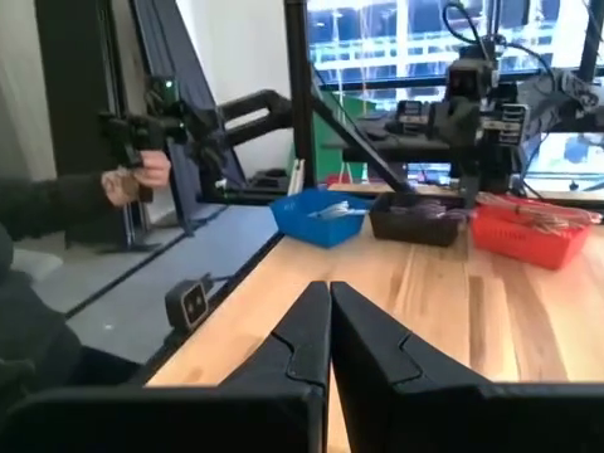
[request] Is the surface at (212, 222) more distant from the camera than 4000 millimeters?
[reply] No
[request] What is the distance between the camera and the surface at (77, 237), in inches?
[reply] 112 inches
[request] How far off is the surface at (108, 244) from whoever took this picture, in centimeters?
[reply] 280 centimeters
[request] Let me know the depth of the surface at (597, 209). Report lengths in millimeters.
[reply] 718 millimeters
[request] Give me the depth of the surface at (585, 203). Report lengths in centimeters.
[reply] 76 centimeters
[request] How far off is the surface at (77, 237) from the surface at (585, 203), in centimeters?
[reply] 299 centimeters
